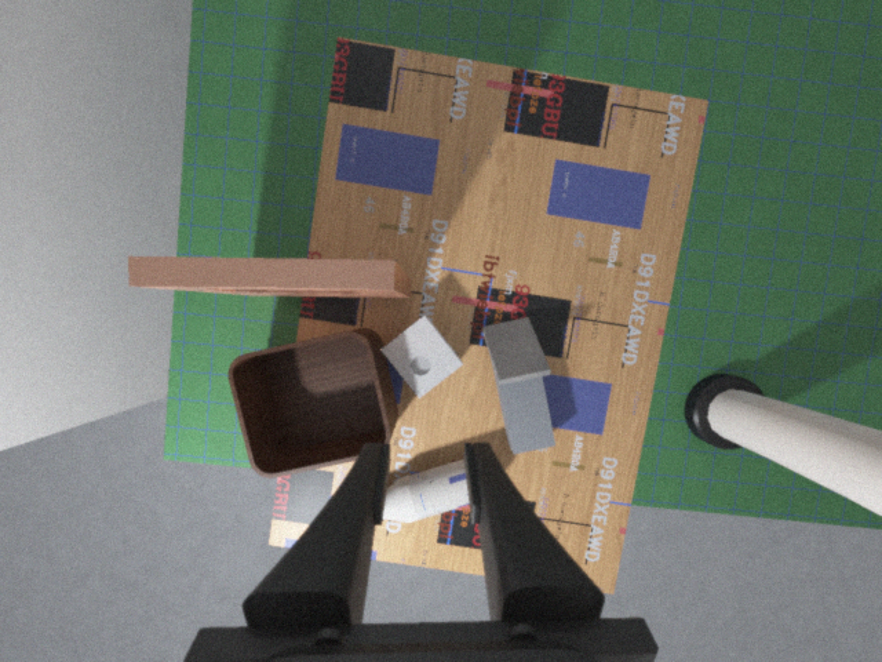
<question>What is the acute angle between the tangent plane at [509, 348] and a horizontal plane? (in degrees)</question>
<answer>Around 43 deg</answer>
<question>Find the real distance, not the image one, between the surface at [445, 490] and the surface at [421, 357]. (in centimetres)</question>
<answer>Around 15.1 cm</answer>
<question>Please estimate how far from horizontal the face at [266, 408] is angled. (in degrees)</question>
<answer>Around 90 deg</answer>
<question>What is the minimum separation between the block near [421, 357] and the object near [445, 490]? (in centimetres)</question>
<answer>Around 9.0 cm</answer>
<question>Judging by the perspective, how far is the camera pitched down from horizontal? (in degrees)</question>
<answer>Around 87 deg</answer>
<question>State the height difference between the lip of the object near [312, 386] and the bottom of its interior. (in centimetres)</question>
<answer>Around 7.2 cm</answer>
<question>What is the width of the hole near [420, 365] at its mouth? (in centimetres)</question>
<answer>Around 2.2 cm</answer>
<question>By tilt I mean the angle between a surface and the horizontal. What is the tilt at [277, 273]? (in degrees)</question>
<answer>Around 0 deg</answer>
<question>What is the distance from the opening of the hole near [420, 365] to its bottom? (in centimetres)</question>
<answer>Around 0.5 cm</answer>
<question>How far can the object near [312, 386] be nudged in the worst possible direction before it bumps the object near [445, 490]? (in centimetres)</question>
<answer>Around 5.4 cm</answer>
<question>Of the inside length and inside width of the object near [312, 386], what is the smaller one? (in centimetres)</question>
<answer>Around 12.3 cm</answer>
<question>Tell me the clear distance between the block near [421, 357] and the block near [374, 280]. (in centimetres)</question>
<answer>Around 2.7 cm</answer>
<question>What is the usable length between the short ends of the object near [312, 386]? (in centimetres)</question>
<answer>Around 13.9 cm</answer>
